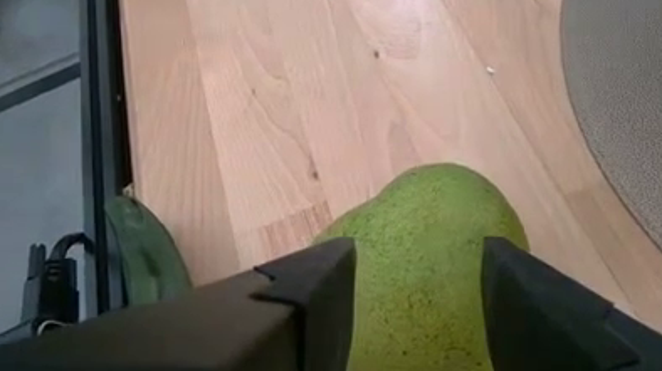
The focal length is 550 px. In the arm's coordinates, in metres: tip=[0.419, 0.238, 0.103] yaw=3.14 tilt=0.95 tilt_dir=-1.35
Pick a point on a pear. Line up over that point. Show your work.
Pear: at (424, 287)
Where the gripper would land: (448, 335)
Gap right in the picture ≈ -0.004 m
Gap up in the picture ≈ 0.012 m
Picture right, in the arm's axes = (cos(yaw), sin(yaw)) = (cos(3.14), sin(3.14)) = (-1.000, 0.002)
Picture up, in the arm's axes = (-sin(yaw), cos(yaw)) = (-0.002, -1.000)
Move = gap right × picture right + gap up × picture up = -0.004 × (-1.000, 0.002) + 0.012 × (-0.002, -1.000) = (0.004, -0.012) m
Target = tip + move = (0.419, 0.238) + (0.004, -0.012) = (0.423, 0.226) m
Distance to move = √(0.004² + (-0.012)²) = 0.013 m
Lined up before moving (within 0.02 m)? 0.013 < 0.02, so yes
